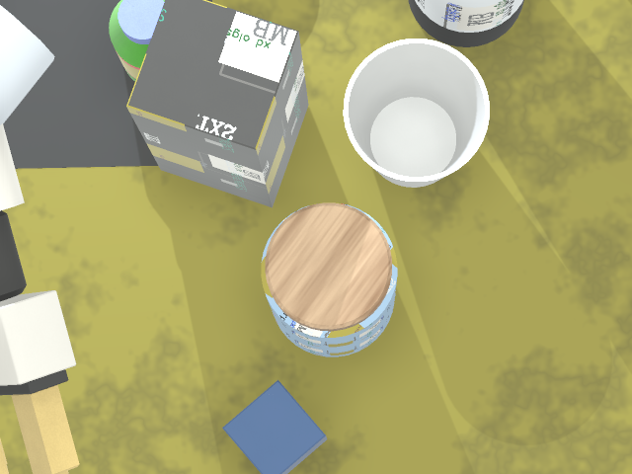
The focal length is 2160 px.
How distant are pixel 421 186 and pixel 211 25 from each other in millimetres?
229

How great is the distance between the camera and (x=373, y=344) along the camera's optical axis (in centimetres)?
136.2

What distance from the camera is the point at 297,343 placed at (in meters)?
1.33

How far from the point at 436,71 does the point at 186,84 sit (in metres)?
0.21

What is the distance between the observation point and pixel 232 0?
139.6 cm

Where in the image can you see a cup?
(416,111)

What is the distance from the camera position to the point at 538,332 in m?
1.36

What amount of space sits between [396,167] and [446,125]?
0.04 meters

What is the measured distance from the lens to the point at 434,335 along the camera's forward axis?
4.467ft

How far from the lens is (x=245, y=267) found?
1.37m

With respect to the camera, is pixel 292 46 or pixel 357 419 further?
pixel 357 419

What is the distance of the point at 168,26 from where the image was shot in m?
1.19

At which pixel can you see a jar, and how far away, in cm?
[330, 278], 122.0 cm

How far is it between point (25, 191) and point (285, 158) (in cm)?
17.0

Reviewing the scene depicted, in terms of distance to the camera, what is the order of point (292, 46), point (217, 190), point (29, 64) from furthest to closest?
1. point (217, 190)
2. point (292, 46)
3. point (29, 64)

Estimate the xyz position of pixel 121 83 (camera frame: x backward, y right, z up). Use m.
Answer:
(-1.390, -0.125, 0.099)

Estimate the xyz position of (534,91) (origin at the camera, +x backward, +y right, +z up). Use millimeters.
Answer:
(-1383, 140, 93)

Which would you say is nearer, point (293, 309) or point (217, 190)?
point (293, 309)

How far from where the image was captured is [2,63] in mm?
1008
